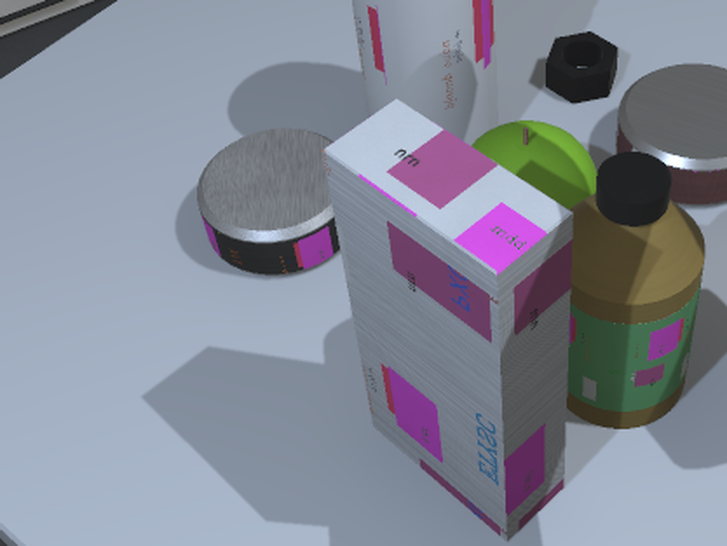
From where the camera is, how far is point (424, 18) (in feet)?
1.94

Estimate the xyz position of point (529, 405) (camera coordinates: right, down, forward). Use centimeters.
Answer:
(6.5, 5.2, 46.8)

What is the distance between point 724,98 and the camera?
2.130ft

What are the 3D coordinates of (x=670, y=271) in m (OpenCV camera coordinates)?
(0.126, -0.001, 0.490)

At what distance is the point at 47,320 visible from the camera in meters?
0.65

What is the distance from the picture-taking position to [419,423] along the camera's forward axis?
528 mm

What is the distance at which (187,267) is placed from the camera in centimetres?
65.9

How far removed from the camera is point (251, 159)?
0.66 metres

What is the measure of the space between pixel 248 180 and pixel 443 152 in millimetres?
235

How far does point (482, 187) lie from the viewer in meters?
0.42

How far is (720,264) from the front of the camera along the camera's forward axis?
620 millimetres

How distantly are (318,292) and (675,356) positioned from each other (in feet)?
0.65
